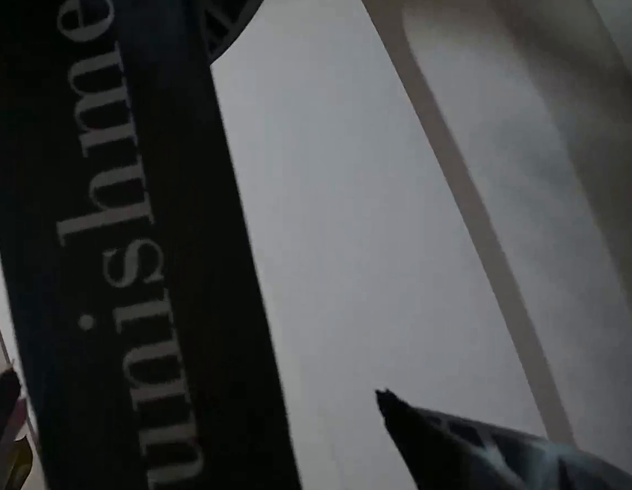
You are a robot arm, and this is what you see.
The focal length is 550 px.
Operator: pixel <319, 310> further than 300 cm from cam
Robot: No.
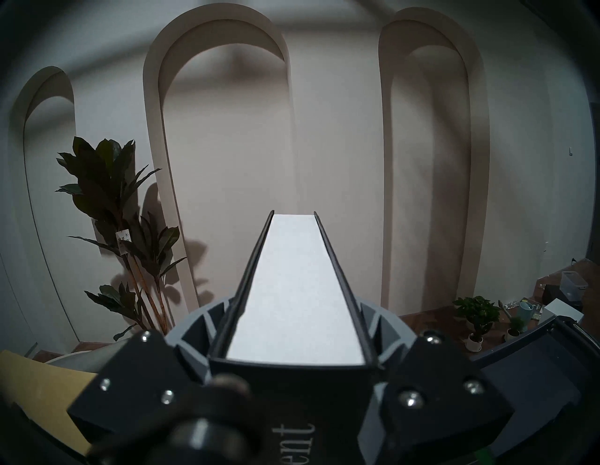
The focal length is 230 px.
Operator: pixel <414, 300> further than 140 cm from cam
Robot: Yes.
